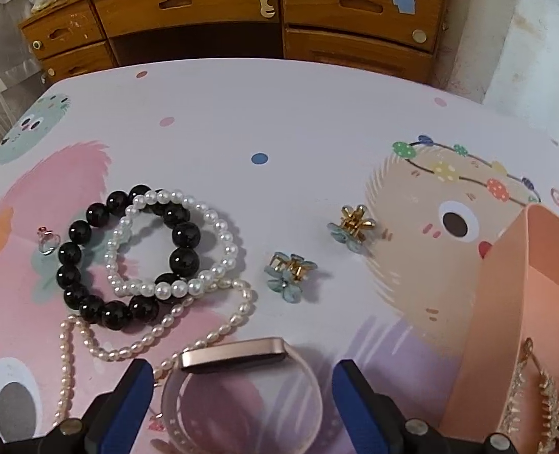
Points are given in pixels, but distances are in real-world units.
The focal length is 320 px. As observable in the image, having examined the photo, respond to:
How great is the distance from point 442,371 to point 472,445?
0.07 metres

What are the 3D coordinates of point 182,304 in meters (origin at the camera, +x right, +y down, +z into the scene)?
(-0.048, 0.037, 0.145)

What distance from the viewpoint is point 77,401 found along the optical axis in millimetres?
116

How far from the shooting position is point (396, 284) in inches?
5.92

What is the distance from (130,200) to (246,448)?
5.91 inches

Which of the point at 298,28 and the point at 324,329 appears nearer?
the point at 324,329

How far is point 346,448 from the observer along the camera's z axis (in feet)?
0.35

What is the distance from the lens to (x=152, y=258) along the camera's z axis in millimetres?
161

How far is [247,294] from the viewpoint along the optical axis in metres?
0.15

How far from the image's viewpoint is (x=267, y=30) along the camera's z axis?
63.4cm

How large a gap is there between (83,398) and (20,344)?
0.208ft

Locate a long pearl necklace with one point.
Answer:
[159,332]

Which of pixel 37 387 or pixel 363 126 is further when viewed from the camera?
pixel 363 126

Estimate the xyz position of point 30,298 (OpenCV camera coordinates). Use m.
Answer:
(-0.157, 0.039, 0.149)

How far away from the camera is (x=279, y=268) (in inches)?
5.71

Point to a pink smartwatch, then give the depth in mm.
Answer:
(242, 405), 120 mm

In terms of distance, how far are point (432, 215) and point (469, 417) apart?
11.7 cm

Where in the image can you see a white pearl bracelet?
[171,245]

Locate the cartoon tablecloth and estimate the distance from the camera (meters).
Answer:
(242,133), 0.216 meters

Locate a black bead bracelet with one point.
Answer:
[118, 255]

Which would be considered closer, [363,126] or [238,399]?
[238,399]

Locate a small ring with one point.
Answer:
(47, 240)

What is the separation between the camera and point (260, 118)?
8.85 inches
